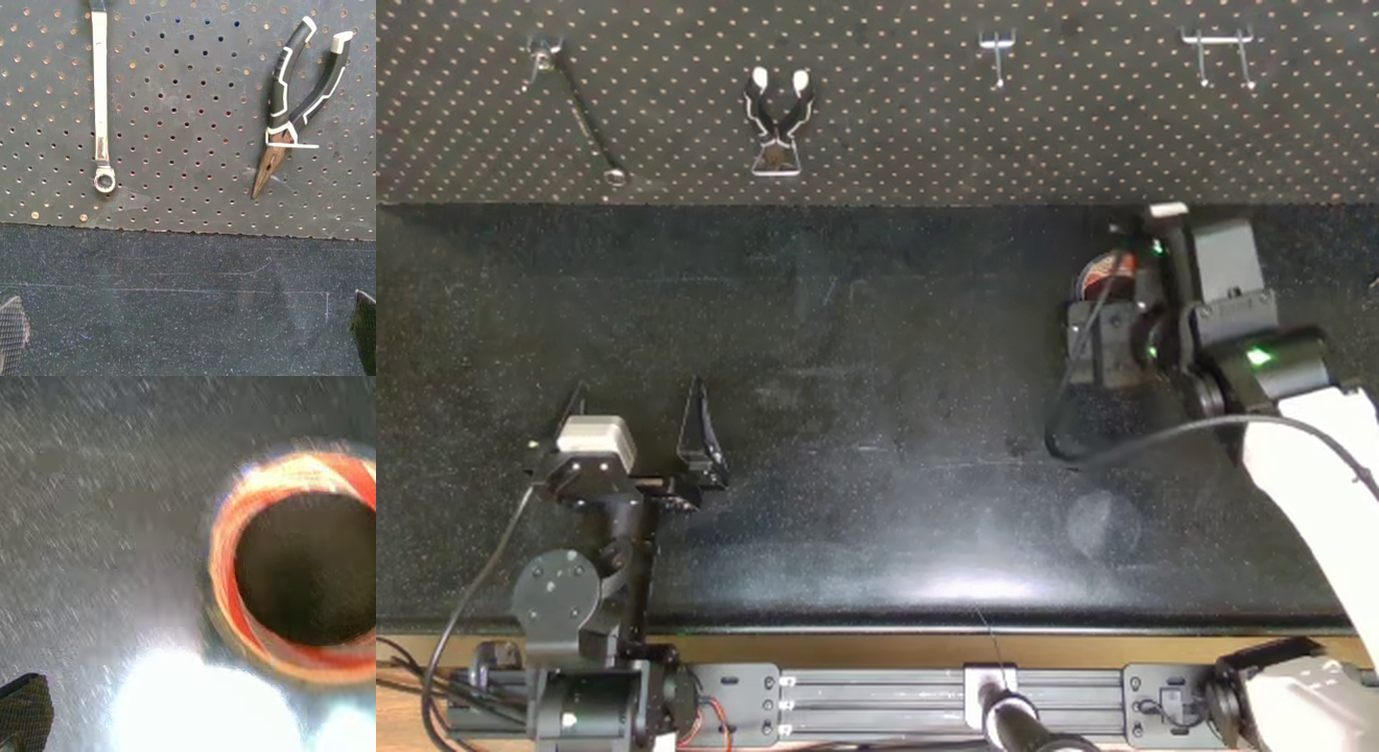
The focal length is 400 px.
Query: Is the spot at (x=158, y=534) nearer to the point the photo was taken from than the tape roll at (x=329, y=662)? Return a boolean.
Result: False
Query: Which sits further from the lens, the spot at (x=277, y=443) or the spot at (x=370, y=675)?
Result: spot at (x=277, y=443)
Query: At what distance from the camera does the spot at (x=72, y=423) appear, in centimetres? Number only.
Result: 22.0
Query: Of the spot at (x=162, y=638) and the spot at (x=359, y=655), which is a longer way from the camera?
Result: spot at (x=162, y=638)
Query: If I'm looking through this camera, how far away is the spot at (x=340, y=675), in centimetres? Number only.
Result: 13.3
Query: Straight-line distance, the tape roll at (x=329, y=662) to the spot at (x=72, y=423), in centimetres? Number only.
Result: 17.9
